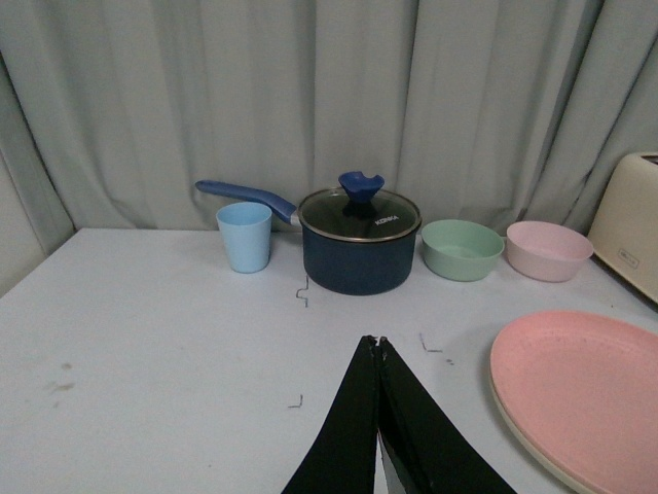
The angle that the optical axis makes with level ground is 30°.
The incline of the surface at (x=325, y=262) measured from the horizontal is 84°.
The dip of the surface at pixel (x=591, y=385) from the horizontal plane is 1°.
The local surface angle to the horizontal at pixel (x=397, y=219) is 10°.
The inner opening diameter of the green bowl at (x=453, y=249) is 108 mm.
